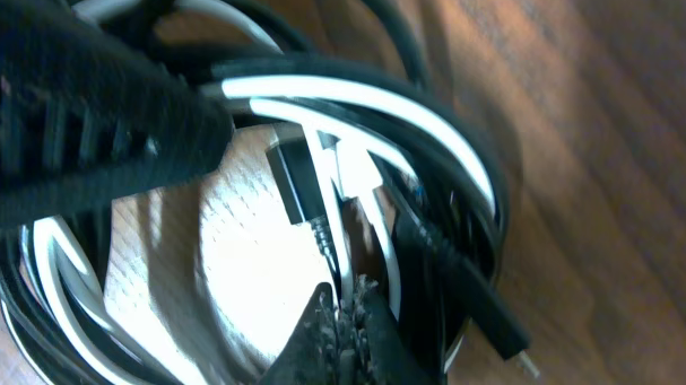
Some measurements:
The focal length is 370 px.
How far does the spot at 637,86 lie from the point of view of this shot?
Roughly 88 millimetres.
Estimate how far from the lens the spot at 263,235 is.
It's roughly 107 millimetres from the lens.
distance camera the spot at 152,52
It's 66 millimetres away.
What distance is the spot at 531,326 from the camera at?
98 millimetres, roughly.
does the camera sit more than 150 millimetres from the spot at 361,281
no
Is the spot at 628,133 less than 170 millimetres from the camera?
yes
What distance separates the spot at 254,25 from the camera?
I'd say 88 millimetres.
